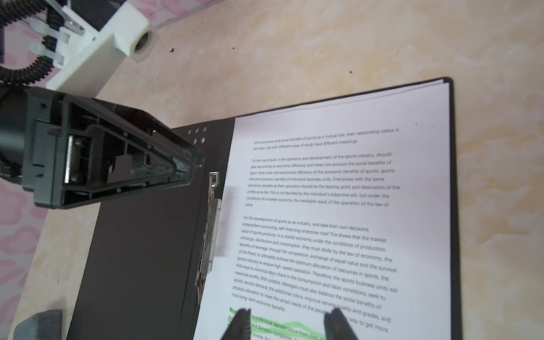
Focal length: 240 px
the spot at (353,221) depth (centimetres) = 19.4
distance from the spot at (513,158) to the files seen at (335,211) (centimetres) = 12.5
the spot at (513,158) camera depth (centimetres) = 15.1
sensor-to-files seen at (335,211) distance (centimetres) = 20.4
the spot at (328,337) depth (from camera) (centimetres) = 8.3
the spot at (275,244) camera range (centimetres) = 22.5
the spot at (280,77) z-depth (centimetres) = 28.0
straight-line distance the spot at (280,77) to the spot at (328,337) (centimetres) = 25.1
